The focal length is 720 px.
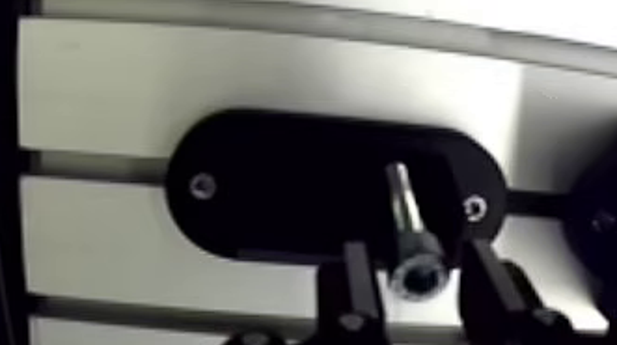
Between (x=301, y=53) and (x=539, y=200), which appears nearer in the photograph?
(x=301, y=53)

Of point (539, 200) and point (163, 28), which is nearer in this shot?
point (163, 28)

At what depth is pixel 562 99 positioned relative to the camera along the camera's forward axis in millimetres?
220

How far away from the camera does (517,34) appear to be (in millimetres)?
218

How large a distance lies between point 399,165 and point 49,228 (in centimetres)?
11.2

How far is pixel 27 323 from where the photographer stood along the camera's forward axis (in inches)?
9.04

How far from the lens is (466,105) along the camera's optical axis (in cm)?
21.8

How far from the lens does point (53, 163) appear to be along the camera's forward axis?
0.721 ft

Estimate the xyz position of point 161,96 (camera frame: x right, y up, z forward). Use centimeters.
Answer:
(-4.4, 2.3, 21.1)

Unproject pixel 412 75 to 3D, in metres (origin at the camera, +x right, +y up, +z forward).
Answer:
(0.032, 0.029, 0.215)

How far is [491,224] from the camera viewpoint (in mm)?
217

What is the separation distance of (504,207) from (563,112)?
1.48 inches

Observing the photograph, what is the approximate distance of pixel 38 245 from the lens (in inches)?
8.68

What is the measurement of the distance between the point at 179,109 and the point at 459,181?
87mm

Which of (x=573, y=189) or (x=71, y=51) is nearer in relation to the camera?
(x=71, y=51)

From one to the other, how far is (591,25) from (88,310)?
0.191m

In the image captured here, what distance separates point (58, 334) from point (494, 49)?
6.80 inches

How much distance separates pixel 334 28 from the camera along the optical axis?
21.4cm

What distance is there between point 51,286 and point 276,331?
7.7cm

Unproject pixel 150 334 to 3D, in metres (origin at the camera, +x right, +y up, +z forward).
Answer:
(-0.053, -0.054, 0.232)

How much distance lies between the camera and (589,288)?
9.36 inches
